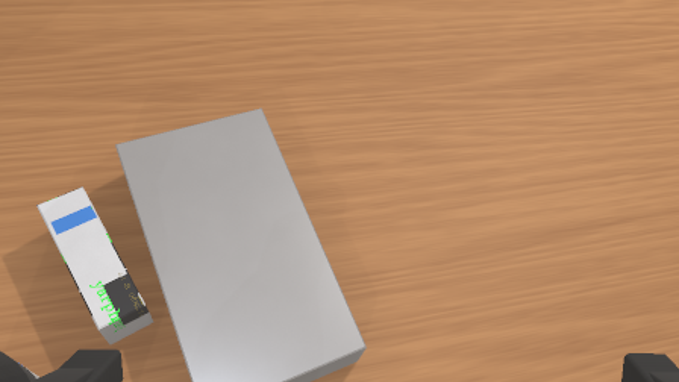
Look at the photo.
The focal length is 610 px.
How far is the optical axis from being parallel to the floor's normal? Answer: 29 deg.
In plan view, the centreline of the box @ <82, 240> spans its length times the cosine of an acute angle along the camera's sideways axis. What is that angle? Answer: 58 deg.
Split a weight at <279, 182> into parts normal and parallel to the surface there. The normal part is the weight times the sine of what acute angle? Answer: 90 deg.
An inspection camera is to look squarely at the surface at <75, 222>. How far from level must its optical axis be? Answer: 90 deg.
